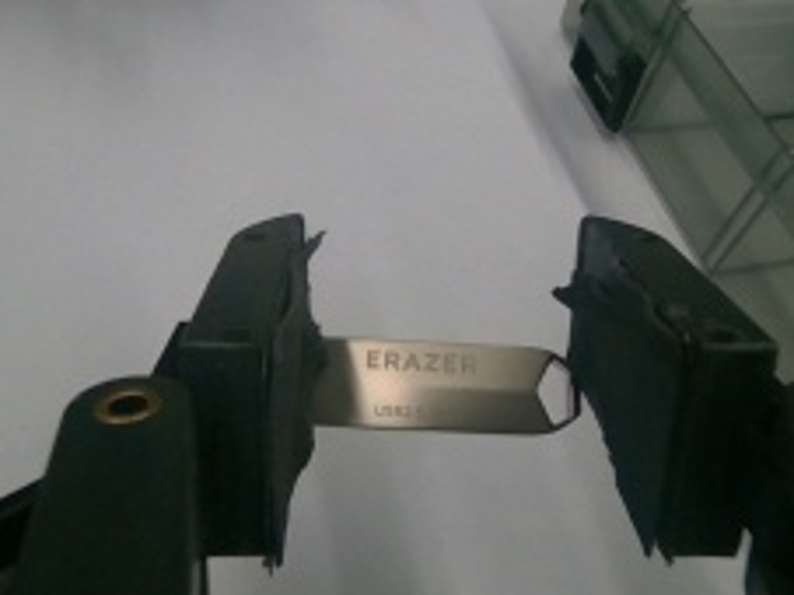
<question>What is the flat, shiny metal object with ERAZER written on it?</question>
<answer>It is a USB stick.</answer>
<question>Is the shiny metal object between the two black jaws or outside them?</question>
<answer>Between</answer>
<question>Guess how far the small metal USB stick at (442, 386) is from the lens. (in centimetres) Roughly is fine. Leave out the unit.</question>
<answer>9</answer>
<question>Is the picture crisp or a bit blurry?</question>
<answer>A bit blurry</answer>
